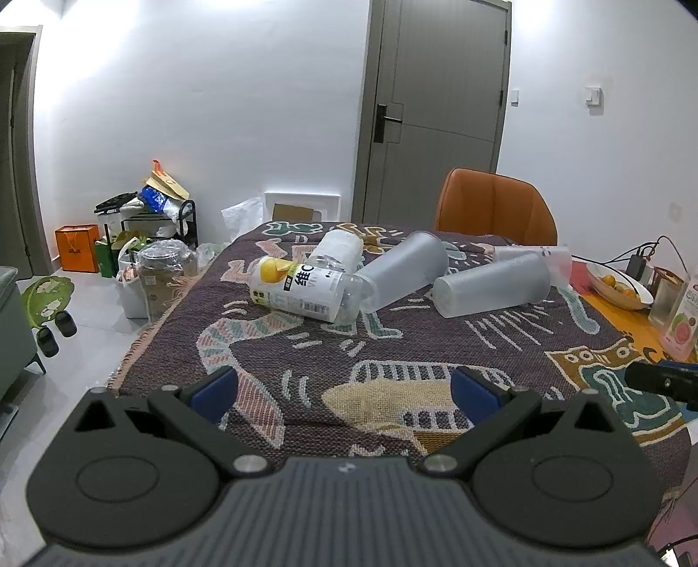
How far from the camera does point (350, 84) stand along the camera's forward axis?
5.150 feet

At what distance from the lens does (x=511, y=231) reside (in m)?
1.006

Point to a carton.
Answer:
[681,323]

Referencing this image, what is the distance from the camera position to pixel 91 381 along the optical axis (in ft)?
3.633

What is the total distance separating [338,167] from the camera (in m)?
1.808

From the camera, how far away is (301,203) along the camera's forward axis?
1872 mm

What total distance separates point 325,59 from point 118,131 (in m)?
1.416

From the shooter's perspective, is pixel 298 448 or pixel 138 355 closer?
pixel 298 448

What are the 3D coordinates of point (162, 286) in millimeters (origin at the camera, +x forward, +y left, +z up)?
(1290, 822, 21)

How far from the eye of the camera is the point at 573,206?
44.03 inches

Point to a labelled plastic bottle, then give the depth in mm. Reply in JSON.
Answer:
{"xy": [301, 284], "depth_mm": 369}

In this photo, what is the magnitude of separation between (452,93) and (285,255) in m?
1.681

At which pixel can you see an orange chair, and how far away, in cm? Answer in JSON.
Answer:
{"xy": [495, 210], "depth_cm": 100.4}

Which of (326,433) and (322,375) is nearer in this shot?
(326,433)

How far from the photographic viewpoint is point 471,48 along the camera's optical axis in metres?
1.444

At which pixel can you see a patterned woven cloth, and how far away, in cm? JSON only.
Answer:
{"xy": [349, 349], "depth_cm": 35.3}

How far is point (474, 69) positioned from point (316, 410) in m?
2.066

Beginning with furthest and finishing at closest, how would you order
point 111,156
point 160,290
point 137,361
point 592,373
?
1. point 111,156
2. point 160,290
3. point 592,373
4. point 137,361

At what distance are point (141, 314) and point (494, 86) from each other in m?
2.429

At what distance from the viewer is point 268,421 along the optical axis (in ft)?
0.829

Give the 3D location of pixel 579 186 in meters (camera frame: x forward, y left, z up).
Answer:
(1.061, -0.991, 0.447)
